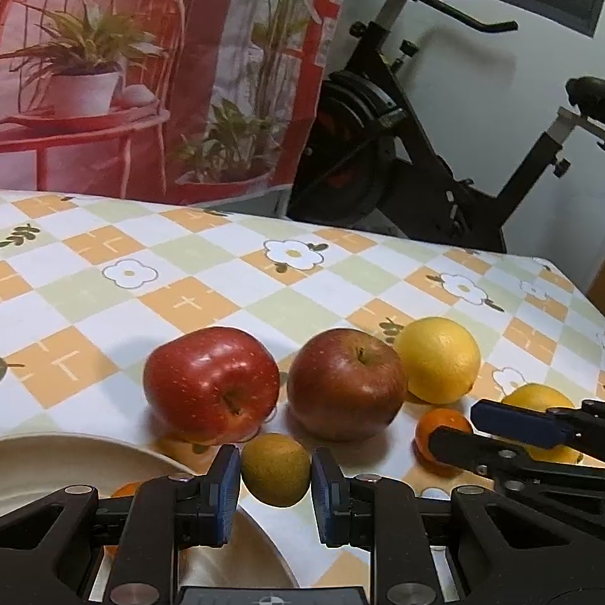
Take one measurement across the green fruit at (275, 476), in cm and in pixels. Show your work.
Real size ~ 2.3 cm
Edge pixels: (275, 433), (275, 506)
Size in pixels = 506 - 433 = 73 px
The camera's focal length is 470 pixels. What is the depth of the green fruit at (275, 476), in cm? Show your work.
Distance from the camera = focal length * real size / size in pixels = 470 * 2.3 / 73 = 14.8 cm
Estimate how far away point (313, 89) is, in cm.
116.3
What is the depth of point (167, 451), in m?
0.242
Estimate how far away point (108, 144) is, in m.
0.831
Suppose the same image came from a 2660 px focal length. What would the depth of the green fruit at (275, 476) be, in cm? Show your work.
Distance from the camera = focal length * real size / size in pixels = 2660 * 2.3 / 73 = 83.8 cm
